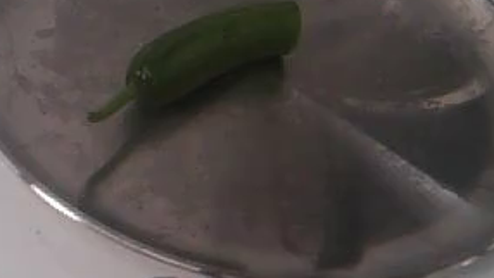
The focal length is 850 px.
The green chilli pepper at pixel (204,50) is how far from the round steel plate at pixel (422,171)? ~0.098 metres
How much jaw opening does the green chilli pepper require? ~0.027 metres
